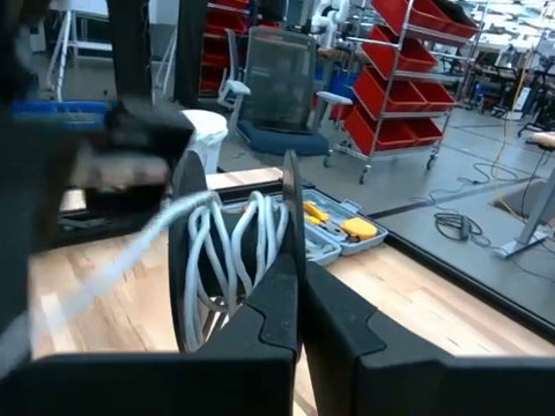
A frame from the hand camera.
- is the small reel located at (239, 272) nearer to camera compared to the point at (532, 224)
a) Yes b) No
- a) Yes
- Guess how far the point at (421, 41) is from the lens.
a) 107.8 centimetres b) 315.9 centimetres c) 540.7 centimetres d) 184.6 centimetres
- b) 315.9 centimetres
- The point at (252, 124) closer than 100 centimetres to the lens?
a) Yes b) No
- b) No
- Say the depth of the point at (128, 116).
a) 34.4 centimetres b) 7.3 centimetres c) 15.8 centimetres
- c) 15.8 centimetres
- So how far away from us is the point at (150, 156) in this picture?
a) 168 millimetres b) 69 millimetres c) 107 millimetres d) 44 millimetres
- a) 168 millimetres
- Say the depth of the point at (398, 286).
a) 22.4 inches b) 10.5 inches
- a) 22.4 inches
